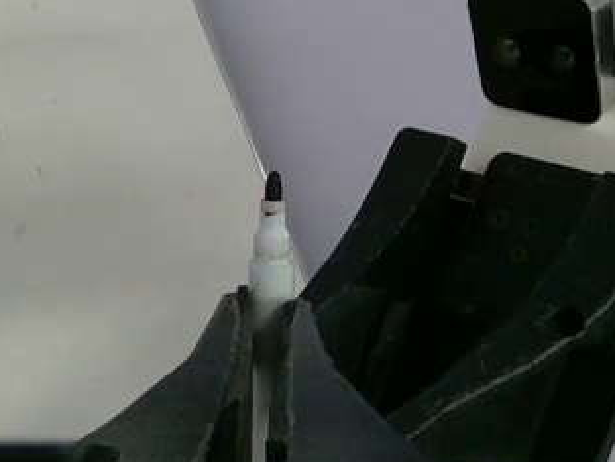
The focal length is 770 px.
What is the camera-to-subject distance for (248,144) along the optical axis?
742 mm

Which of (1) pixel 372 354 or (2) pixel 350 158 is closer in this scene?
(1) pixel 372 354

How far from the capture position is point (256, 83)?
31.24 inches

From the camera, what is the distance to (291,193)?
0.801 meters

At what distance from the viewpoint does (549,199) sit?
0.213 m

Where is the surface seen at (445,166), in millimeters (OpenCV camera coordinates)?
(40, -19, 223)

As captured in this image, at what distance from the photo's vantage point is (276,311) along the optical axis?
14.1 centimetres

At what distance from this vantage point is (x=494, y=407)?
17.2 cm

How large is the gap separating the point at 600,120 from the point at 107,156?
0.412m

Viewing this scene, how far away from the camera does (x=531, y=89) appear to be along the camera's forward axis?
230mm

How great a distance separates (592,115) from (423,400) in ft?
0.346

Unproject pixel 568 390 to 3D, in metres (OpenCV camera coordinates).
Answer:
(0.062, 0.038, 0.183)

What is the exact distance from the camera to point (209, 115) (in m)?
0.696

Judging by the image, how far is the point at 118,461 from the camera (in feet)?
0.237

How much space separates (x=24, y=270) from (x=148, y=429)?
16.30 inches

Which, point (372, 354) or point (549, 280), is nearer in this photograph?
point (549, 280)

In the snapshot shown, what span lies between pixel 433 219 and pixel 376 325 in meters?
0.035

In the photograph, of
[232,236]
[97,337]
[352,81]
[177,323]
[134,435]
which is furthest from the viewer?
[352,81]

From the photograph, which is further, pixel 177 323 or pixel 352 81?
pixel 352 81

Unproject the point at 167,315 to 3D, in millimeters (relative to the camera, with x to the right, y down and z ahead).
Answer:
(-102, 62, 563)

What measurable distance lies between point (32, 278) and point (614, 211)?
37.4 cm

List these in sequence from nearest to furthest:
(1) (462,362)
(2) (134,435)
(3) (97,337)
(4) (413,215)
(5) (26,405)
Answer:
(2) (134,435)
(1) (462,362)
(4) (413,215)
(5) (26,405)
(3) (97,337)
